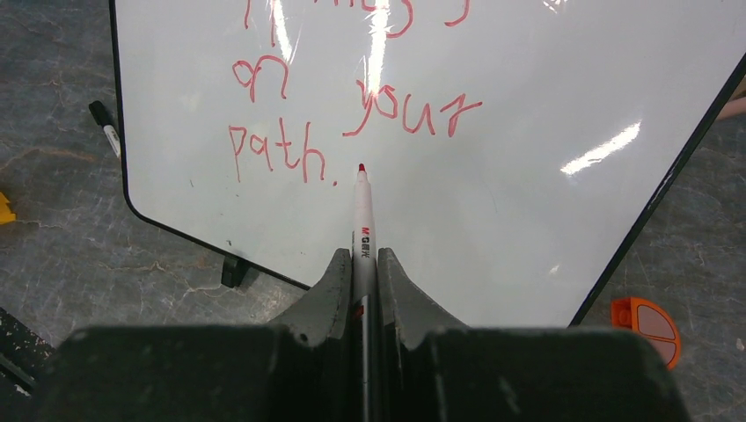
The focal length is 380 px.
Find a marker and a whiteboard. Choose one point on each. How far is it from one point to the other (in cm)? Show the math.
Marker: at (102, 118), depth: about 43.2 cm
Whiteboard: at (566, 87), depth: about 21.9 cm
Difference across the image: about 42.3 cm
Depth difference = 43.2 - 21.9 = 21.3 cm
Distance = sqrt(difference across the image^2 + depth difference^2) = sqrt(42.3^2 + 21.3^2) = 47.4 cm
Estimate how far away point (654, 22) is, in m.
0.195
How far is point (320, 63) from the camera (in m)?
0.260
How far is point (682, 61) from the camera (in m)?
0.198
